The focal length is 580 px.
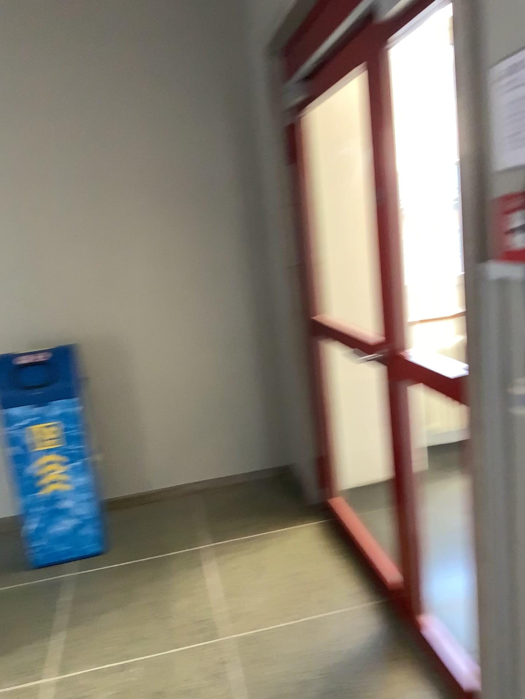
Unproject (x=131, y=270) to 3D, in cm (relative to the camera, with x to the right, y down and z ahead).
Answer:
(-76, -44, 335)

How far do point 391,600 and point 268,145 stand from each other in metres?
2.44

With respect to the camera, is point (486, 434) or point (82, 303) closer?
point (486, 434)

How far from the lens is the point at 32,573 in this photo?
291 centimetres

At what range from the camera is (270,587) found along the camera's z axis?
2564mm

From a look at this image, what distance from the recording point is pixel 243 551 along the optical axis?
2.88 meters

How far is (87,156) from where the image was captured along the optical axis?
126 inches

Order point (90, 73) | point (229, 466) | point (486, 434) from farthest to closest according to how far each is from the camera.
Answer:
1. point (229, 466)
2. point (90, 73)
3. point (486, 434)

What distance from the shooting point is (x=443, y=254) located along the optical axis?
3.98 metres

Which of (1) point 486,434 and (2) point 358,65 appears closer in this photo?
(1) point 486,434

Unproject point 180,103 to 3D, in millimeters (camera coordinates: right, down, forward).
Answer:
(-460, -1352, 3234)

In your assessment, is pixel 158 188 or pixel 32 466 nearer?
pixel 32 466

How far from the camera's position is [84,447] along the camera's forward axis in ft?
9.61

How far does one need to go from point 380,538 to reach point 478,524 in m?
1.50

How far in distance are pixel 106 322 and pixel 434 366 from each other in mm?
2129

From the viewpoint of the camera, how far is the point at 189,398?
3.54m

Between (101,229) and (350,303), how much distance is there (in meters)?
1.45

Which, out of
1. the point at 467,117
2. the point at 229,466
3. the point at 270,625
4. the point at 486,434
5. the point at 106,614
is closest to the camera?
the point at 467,117

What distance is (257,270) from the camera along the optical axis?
3.49 metres

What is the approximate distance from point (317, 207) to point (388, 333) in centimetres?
128

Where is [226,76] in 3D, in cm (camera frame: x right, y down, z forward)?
(-20, -152, 326)

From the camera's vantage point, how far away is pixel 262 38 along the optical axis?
3.14m

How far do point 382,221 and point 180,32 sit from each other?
1.97 meters
